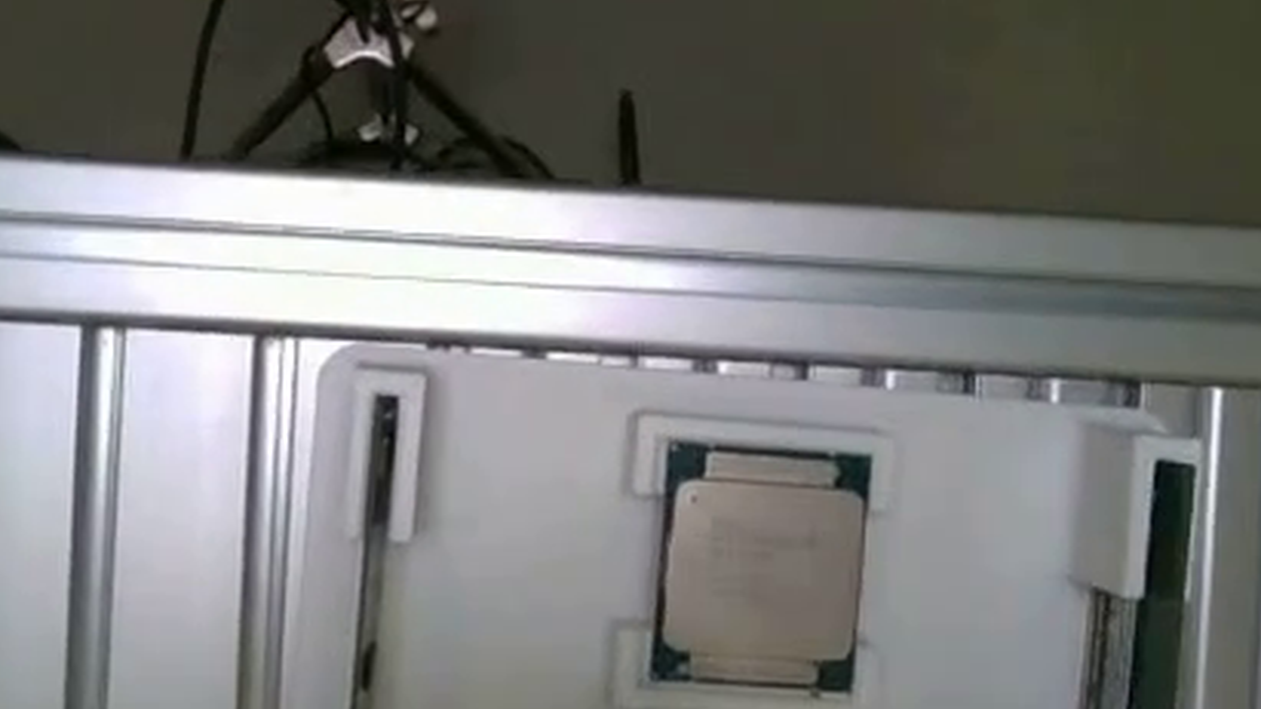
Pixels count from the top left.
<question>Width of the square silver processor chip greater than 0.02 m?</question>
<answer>Yes.</answer>
